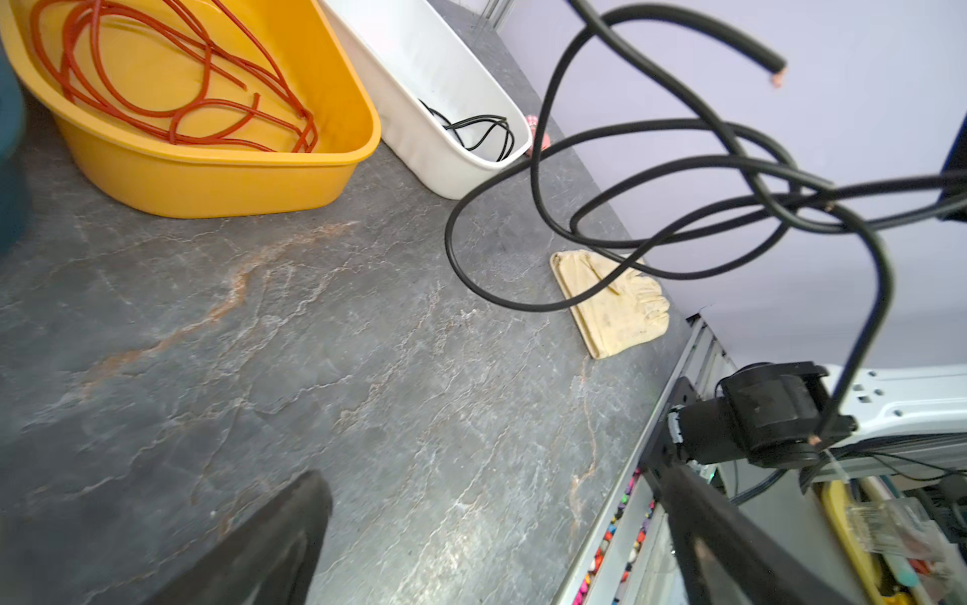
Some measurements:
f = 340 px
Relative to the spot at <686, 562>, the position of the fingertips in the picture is higher.
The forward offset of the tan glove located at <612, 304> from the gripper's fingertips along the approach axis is 34 cm.
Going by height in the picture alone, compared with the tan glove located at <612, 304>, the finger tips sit lower.
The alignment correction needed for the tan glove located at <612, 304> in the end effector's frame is 17 cm right and 12 cm down.
